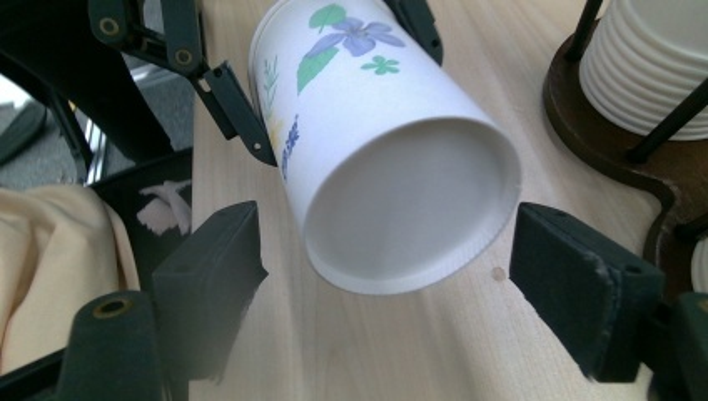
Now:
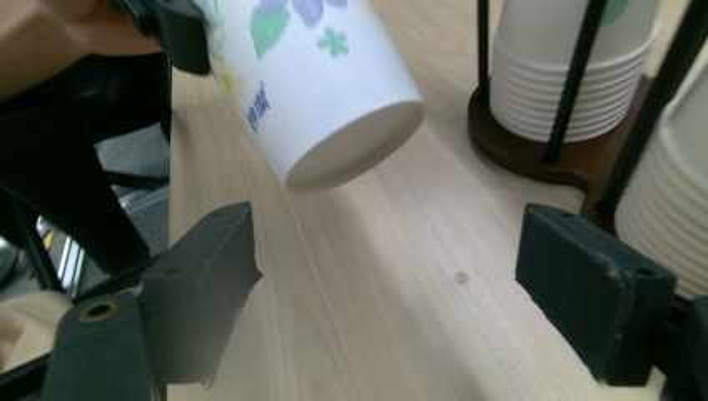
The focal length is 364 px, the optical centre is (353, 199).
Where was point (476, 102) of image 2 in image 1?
[563, 60]
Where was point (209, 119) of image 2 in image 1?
[240, 19]
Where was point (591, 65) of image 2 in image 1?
out of view
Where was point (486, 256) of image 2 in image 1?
hidden
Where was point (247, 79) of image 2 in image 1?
moved
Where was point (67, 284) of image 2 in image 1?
[94, 150]
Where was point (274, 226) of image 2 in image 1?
hidden
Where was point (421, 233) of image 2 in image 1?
hidden
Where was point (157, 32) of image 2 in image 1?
moved
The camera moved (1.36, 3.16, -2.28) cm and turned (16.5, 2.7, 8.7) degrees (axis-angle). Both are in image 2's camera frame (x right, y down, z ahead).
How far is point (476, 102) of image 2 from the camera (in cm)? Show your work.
In image 1: (563, 60)
Lens distortion: small
Without the rotation = (563, 60) rotated by (-16.5, -2.7, -8.7) degrees = (513, 147)
Shift in y = 147 - 102 = 45 px
Pixels from centre = 147 - 199 = -52 px
Depth = (focal length * move down - pixels from centre * move ahead) / shift = (364 * 3.16 - (-52) * (-2.28)) / 45 = (1150.24 - 118.56) / 45 = 1031.68 / 45 = 22.9 cm
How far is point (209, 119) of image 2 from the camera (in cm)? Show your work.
In image 1: (240, 19)
Lens distortion: small
Without the rotation = (240, 19) rotated by (-16.5, -2.7, -8.7) degrees = (215, 152)
Shift in y = 152 - 119 = 33 px
Pixels from centre = 152 - 199 = -47 px
Depth = (focal length * move down - pixels from centre * move ahead) / shift = (364 * 3.16 - (-47) * (-2.28)) / 33 = (1150.24 - 107.16) / 33 = 1043.08 / 33 = 31.6 cm
